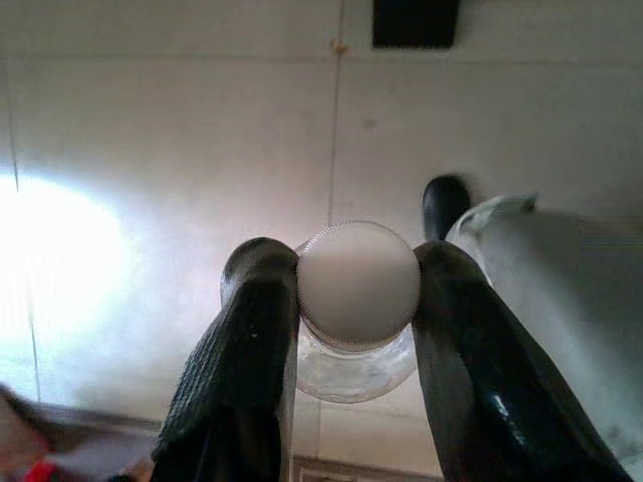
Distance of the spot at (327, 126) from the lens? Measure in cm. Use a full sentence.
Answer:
From the viewpoint of this photo, the spot at (327, 126) is 65.0 centimetres away.
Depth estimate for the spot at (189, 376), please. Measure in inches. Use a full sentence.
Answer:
The spot at (189, 376) appears at a camera distance of 2.4 inches.
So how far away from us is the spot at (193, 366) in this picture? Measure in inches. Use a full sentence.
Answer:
In camera coordinates, the spot at (193, 366) has a depth of 2.5 inches.
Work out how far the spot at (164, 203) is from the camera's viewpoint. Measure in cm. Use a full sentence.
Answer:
The depth of the spot at (164, 203) is 72.1 centimetres.
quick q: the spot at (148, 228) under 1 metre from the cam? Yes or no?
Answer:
yes
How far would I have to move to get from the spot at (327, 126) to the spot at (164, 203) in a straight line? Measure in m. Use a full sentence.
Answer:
A straight line from the spot at (327, 126) to the spot at (164, 203) would be 0.317 metres long.
